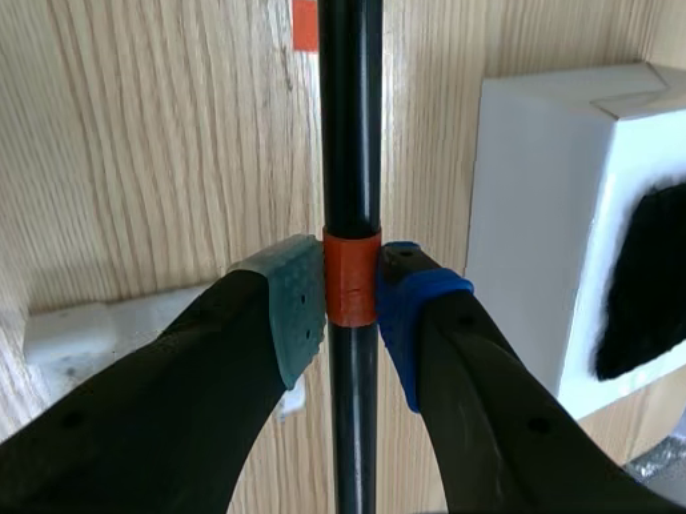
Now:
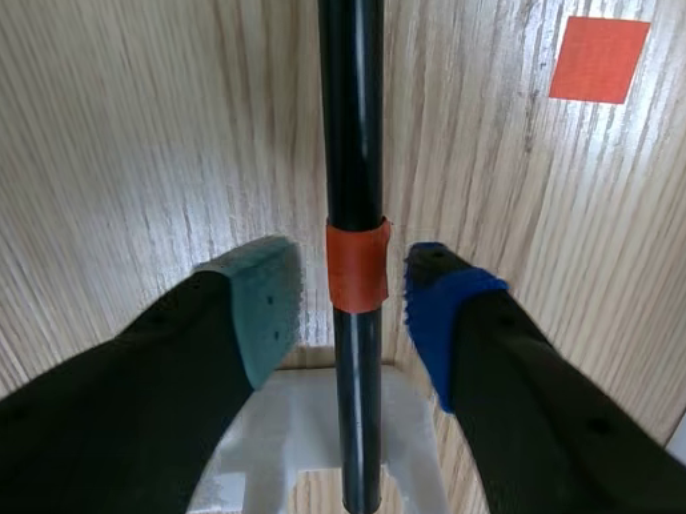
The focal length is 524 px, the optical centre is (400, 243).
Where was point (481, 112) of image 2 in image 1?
[251, 64]
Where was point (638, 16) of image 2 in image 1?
out of view
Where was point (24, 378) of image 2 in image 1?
out of view
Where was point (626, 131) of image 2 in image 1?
hidden
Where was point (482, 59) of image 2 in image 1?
[243, 27]
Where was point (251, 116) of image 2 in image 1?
[85, 78]
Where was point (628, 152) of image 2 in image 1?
hidden
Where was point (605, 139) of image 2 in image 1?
hidden
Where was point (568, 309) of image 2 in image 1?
hidden
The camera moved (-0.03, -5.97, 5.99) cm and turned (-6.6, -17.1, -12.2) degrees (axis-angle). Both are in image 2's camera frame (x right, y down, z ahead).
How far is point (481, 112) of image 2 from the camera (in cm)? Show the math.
In image 1: (251, 64)
Lens distortion: small
Without the rotation = (251, 64) rotated by (6.6, 17.1, 12.2) degrees = (455, -12)
Parallax in y = -12 - 112 = -124 px
Pixels from centre = -12 - 243 = -255 px
Depth = (focal length · move down - pixels from centre · move ahead) / parallax = (524 · (-5.97) - (-255) · 5.99) / (-124) = (-3128.28 - (-1527.45)) / (-124) = -1600.83 / (-124) = 12.9 cm
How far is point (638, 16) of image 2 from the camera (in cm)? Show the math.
In image 1: out of view, so can't triangulate
Depth by eye ≈ 11.6 cm
